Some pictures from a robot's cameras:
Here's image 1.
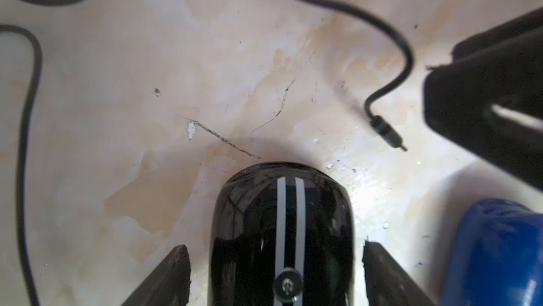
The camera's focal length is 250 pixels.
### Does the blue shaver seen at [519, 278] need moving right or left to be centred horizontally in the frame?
Left

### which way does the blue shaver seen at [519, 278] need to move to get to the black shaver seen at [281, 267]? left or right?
Left

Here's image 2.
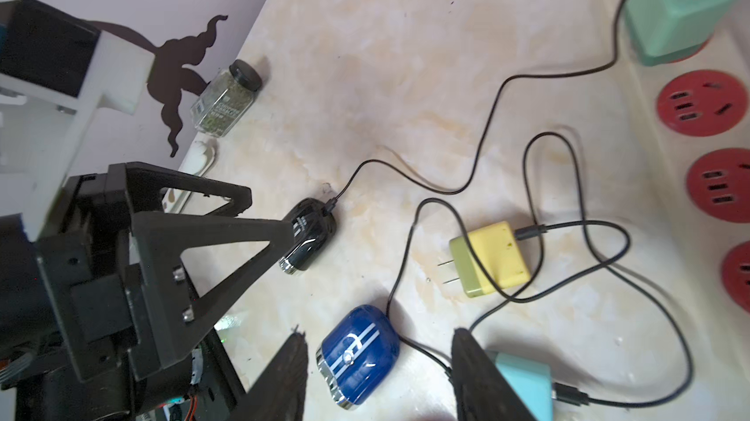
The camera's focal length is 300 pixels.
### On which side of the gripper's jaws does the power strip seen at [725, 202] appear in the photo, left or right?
Right

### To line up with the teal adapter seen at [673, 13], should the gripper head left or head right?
Right

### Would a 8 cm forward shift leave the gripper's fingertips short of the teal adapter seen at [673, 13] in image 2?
Yes

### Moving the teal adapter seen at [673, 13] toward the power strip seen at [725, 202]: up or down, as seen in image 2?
Down

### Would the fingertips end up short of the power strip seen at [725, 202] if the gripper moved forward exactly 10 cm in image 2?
No

